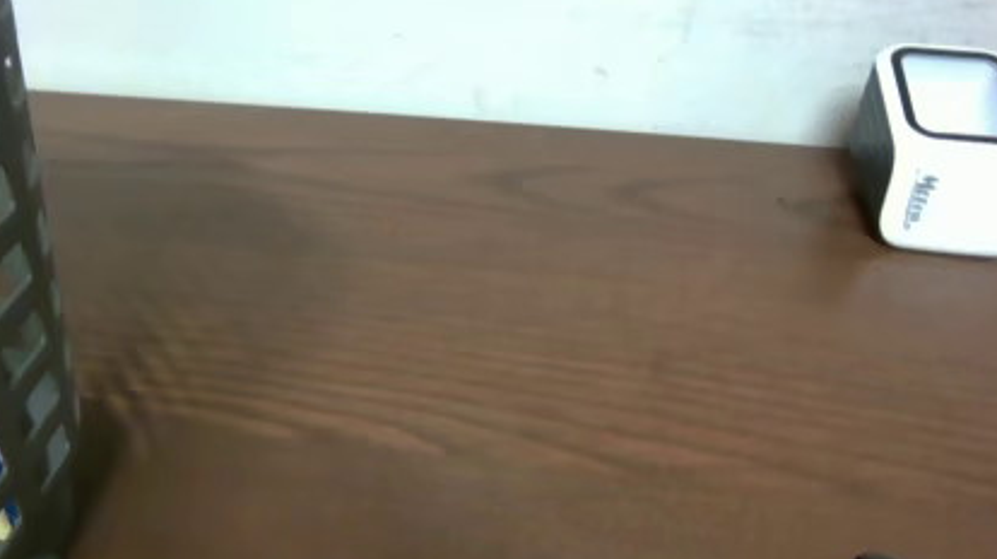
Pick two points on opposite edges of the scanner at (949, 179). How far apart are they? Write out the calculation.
Physical span ≈ 13.0 cm
Endpoints: (945, 253), (958, 48)
Span in pixels = sqrt((958 - 945)^2 + (253 - 48)^2) = 205 px
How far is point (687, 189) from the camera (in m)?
0.53
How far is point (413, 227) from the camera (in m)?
0.48
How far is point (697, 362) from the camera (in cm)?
38.1
